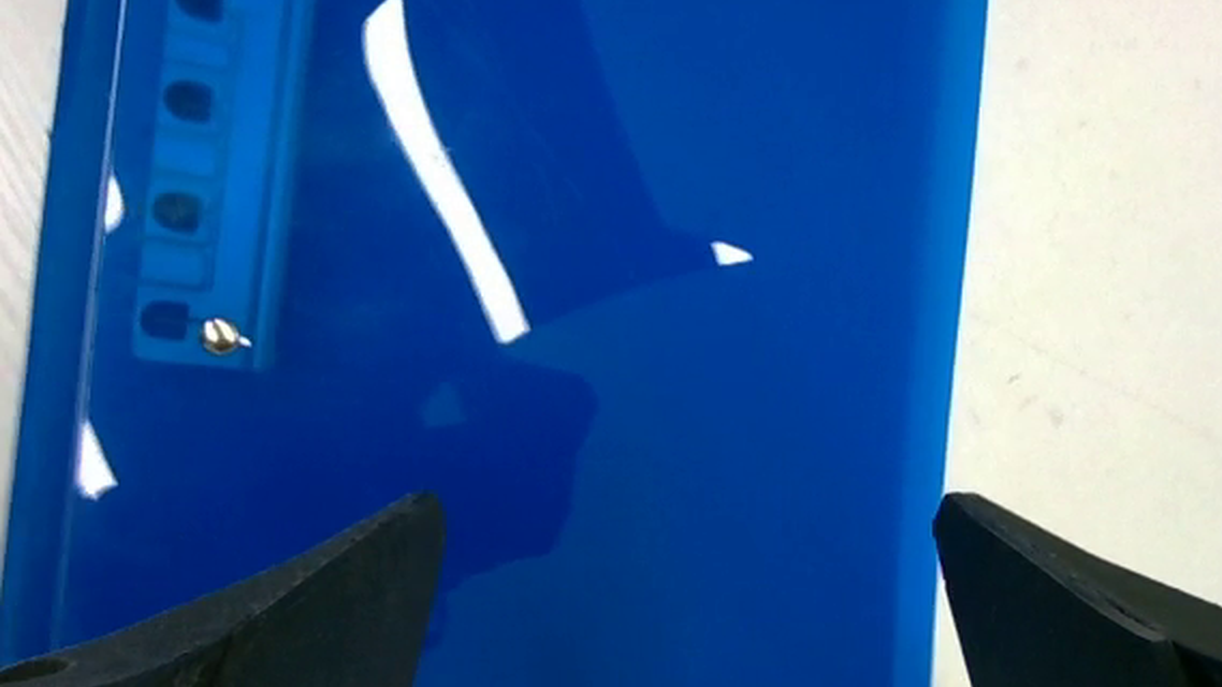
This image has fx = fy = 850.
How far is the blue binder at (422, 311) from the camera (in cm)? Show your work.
Actual span ≈ 25.6 cm
Endpoints: (38, 281), (952, 353)
Span in pixels = √((952 - 38)² + (353 - 281)²) = 917 px
Depth = focal length × actual span / span in pixels = 850 × 25.6 / 917 = 23.7 cm
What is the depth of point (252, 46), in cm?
21.6
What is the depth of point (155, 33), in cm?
20.8
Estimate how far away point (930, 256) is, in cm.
28.5
